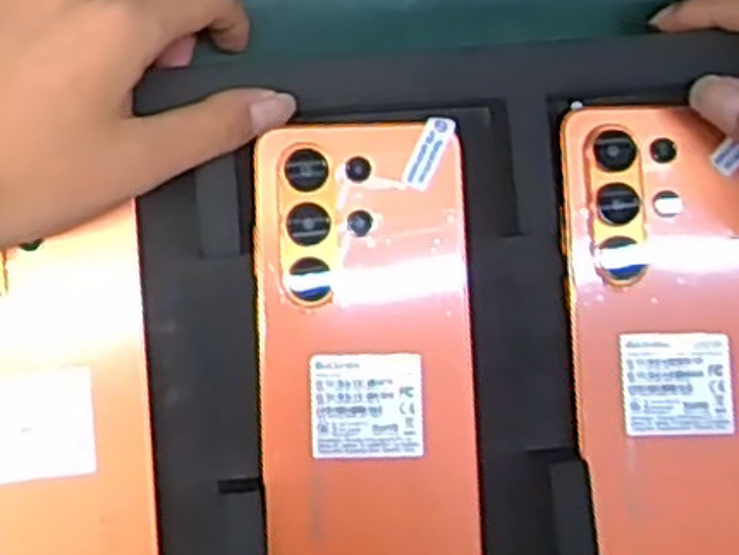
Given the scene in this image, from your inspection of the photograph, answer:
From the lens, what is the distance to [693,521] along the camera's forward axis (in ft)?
1.351

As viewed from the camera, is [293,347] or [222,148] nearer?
[222,148]

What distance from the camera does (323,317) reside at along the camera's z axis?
0.386m

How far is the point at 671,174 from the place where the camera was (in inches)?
16.26

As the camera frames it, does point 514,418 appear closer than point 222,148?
No

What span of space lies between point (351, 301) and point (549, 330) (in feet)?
0.245

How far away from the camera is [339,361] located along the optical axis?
387 mm

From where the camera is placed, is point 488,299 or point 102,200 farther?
point 488,299

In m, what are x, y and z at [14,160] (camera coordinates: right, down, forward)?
(-0.109, -0.035, 0.307)

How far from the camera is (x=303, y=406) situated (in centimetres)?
38.5

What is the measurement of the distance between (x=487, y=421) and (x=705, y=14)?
0.557 feet

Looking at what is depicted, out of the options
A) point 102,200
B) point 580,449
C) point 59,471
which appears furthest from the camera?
point 580,449

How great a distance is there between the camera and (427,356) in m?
0.392

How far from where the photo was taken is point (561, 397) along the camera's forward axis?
1.335 feet

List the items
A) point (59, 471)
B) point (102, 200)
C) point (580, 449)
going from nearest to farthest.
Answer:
point (102, 200)
point (59, 471)
point (580, 449)

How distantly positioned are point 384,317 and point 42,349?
125mm

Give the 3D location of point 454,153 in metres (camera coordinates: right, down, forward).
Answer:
(0.031, -0.046, 0.393)

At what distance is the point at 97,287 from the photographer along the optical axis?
14.59 inches

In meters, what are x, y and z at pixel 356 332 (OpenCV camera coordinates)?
(-0.005, 0.020, 0.388)

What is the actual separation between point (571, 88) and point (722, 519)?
16.5cm

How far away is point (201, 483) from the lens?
0.382 metres

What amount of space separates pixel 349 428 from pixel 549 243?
0.329 ft

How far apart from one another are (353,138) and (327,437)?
10.9 cm
